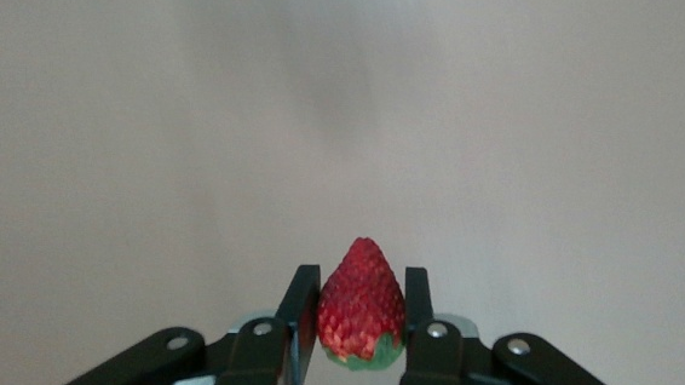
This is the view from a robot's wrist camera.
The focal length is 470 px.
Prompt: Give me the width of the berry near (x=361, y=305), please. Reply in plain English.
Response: About 2.6 cm across.

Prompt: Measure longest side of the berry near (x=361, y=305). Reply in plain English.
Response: I'd say 4.2 cm.

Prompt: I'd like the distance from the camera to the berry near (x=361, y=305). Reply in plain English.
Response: I'd estimate 13.3 cm.

